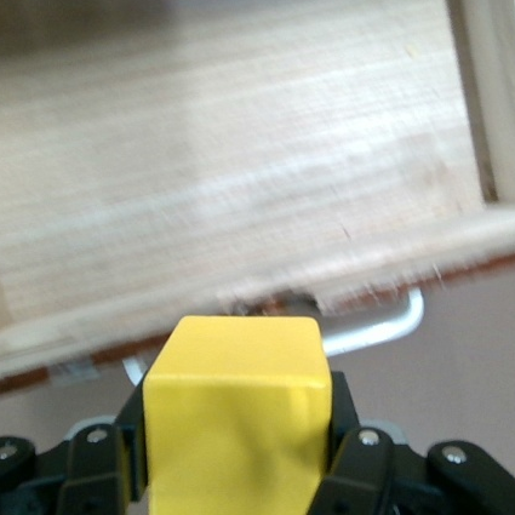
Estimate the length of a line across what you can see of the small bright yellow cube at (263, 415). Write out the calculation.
Real span ≈ 4.9 cm
Opposite edges: (146, 415), (330, 415)
Span in pixels = 330 − 146 = 184 px
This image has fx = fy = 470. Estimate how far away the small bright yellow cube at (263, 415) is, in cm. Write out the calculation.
Distance = focal length × real span / span in pixels = 470 × 4.9 / 184 = 12.5 cm
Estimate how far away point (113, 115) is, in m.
0.267
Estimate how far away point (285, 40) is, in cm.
27.1
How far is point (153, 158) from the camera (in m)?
0.271
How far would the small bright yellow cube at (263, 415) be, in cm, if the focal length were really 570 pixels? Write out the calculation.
Distance = focal length × real span / span in pixels = 570 × 4.9 / 184 = 15.2 cm
